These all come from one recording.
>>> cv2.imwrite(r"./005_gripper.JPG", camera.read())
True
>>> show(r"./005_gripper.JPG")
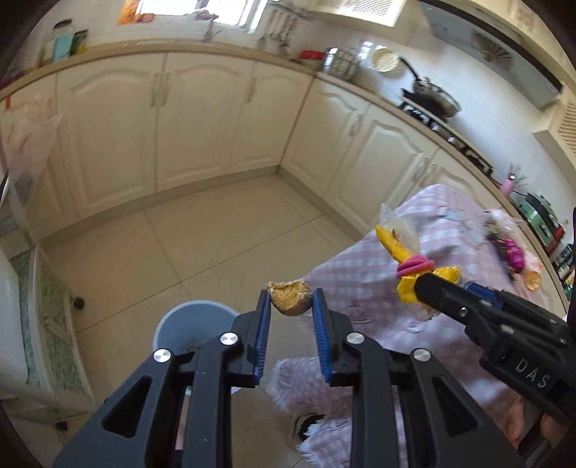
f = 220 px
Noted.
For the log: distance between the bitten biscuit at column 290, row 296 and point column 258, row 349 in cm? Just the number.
4.7
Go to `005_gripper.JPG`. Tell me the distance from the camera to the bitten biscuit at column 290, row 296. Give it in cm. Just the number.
12.1
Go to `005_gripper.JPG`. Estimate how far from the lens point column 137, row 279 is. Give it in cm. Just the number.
71.0
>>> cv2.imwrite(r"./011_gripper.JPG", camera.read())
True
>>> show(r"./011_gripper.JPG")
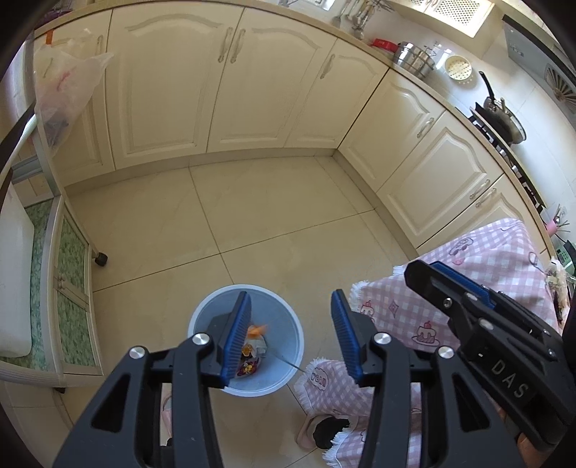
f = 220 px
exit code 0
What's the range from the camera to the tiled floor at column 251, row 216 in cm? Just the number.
92.0
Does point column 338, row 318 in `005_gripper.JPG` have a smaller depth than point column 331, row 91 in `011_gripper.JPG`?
yep
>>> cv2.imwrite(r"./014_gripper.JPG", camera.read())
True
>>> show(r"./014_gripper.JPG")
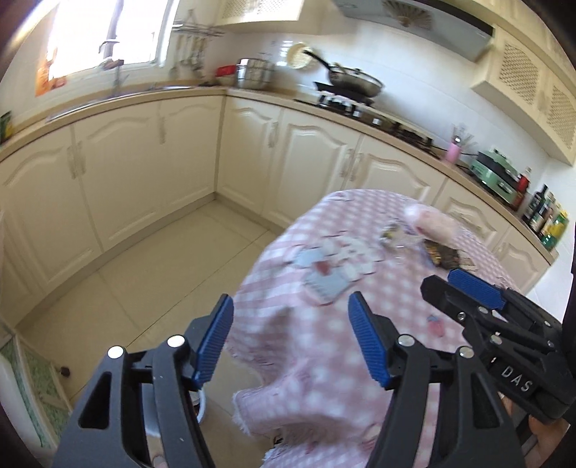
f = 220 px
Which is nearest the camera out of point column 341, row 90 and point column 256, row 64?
point column 341, row 90
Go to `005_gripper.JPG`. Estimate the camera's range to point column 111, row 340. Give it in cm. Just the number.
51.9
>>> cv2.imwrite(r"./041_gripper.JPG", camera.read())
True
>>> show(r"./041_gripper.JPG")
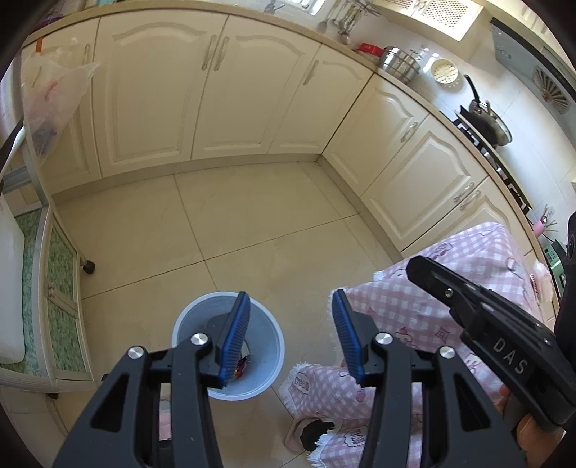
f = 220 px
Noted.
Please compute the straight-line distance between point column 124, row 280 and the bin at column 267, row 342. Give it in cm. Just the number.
53.6
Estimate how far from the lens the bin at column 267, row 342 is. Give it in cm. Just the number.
50.6
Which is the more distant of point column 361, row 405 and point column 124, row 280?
point column 124, row 280
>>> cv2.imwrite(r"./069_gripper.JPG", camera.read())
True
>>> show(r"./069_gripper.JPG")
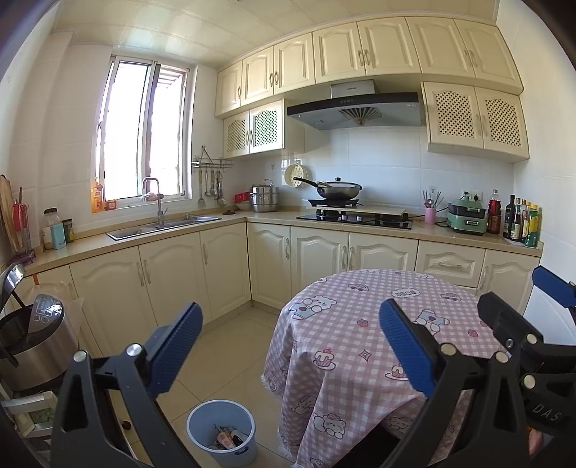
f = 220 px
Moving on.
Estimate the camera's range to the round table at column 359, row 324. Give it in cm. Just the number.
45.6
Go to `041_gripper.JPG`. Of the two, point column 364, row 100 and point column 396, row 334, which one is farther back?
point column 364, row 100
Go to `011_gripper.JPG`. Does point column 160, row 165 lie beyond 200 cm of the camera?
nope
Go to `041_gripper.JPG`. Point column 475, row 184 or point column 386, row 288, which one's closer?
point column 386, row 288
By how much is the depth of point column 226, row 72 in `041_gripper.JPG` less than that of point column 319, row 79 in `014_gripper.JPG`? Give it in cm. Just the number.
62.2
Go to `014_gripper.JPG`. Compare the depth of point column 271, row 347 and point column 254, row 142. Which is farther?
point column 254, row 142
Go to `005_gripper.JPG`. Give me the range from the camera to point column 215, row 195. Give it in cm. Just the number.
118.0
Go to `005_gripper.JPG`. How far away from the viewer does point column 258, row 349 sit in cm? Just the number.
7.7
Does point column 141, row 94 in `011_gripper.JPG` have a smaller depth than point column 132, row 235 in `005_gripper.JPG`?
yep
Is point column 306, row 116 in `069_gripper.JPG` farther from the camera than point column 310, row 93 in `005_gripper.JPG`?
yep
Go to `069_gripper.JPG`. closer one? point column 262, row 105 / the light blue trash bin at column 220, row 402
light blue trash bin at column 220, row 402
